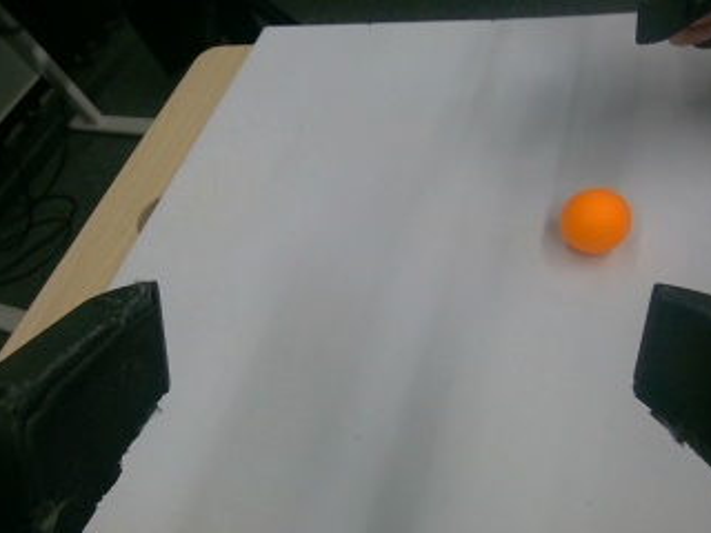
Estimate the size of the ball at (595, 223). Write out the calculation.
Actual span ≈ 4.0 cm
Endpoints: (595, 187), (595, 254)
Span in the image = 254 − 187 = 67 px
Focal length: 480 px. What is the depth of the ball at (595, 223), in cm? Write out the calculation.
Distance = focal length × actual span ÷ span in the image = 480 × 4.0 ÷ 67 = 28.7 cm
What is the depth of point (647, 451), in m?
0.248
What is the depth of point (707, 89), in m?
0.352
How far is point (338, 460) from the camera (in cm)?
28.5
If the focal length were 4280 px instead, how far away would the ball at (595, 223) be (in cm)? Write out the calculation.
Distance = focal length × actual span ÷ span in the image = 4280 × 4.0 ÷ 67 = 255.5 cm
